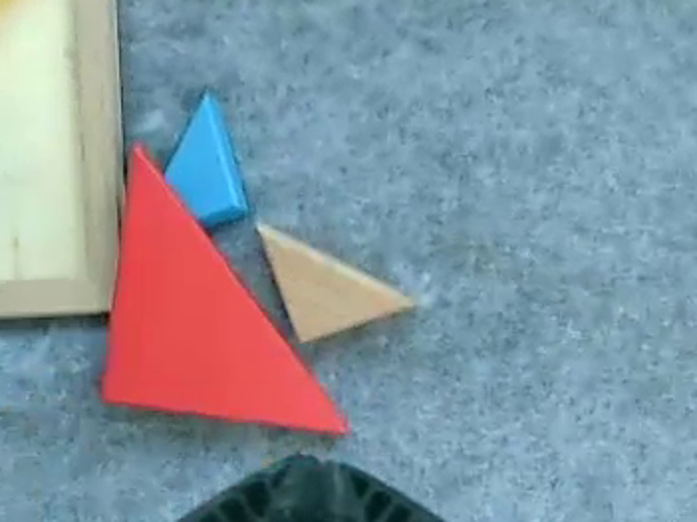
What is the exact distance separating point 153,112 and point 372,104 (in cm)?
6.1

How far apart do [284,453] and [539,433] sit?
72mm

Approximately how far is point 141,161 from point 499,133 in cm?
10.0

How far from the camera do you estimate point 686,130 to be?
258 millimetres

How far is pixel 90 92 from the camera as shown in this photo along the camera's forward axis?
0.821ft

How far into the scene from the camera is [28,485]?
246 millimetres

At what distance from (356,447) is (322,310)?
0.132 feet

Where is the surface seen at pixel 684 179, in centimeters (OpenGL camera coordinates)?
(9.6, 2.3, -25.5)

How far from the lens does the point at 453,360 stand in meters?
0.253

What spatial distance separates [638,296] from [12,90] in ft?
0.603

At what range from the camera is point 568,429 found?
0.252 m

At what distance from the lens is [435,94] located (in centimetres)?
25.8

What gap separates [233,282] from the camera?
243mm

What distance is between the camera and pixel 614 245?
0.832ft

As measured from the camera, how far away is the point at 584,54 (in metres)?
0.260

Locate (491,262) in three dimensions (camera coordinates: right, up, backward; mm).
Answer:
(41, -1, -253)

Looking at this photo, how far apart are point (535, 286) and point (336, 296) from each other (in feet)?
0.187

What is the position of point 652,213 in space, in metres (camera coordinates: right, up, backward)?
(0.087, 0.014, -0.254)
